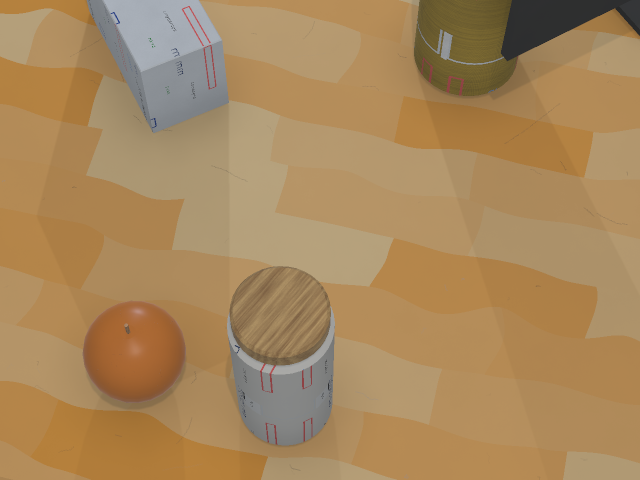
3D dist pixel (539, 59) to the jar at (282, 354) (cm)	39.4
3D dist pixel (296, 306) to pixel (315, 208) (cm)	20.8
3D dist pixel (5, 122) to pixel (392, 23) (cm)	31.0
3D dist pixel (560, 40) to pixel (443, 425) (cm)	33.7
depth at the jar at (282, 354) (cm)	67.5
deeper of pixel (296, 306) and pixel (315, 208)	pixel (315, 208)
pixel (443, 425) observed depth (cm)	80.8
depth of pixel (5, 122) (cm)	92.3
